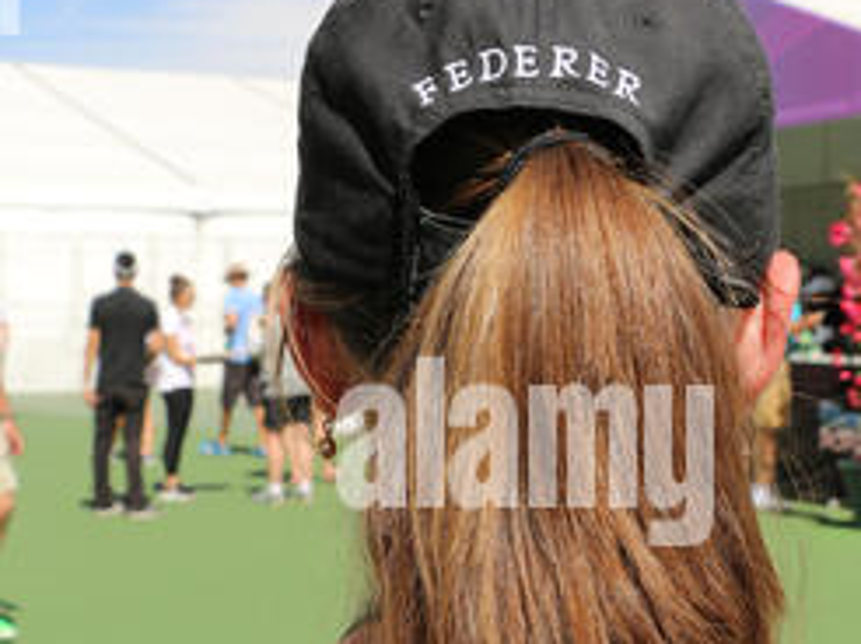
The range from the camera to the black baseball cap at (540, 57) is 95.2cm.
